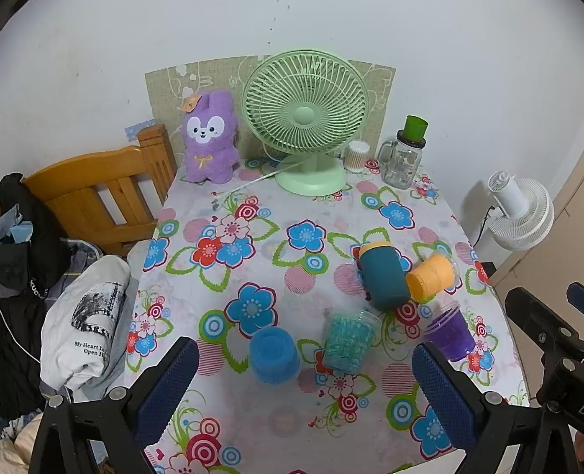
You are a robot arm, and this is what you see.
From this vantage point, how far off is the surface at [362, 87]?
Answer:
Roughly 36.1 cm.
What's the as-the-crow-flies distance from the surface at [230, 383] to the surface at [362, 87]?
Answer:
Roughly 49.9 cm.
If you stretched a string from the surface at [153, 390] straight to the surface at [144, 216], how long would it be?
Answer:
Roughly 81.2 cm.
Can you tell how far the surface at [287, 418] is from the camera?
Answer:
Roughly 28.4 cm.
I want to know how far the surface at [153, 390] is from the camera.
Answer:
Roughly 6.6 cm.
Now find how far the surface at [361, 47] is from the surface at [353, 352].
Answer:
Roughly 62.1 cm.
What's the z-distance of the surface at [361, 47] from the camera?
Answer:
Roughly 46.3 cm.
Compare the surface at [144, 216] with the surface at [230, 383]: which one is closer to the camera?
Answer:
The surface at [230, 383].
